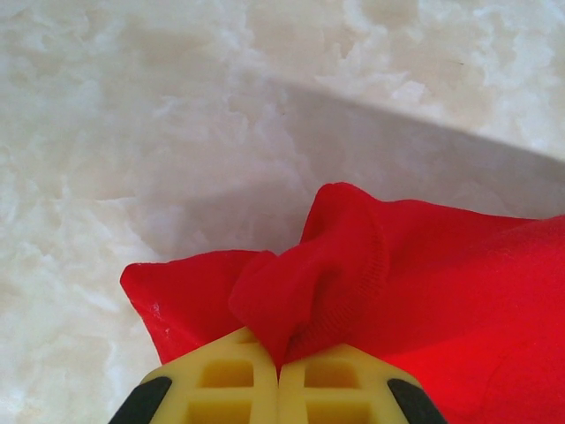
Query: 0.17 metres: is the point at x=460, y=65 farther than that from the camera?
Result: yes
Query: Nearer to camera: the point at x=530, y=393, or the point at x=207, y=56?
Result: the point at x=530, y=393
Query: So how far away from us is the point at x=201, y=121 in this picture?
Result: 0.213 metres
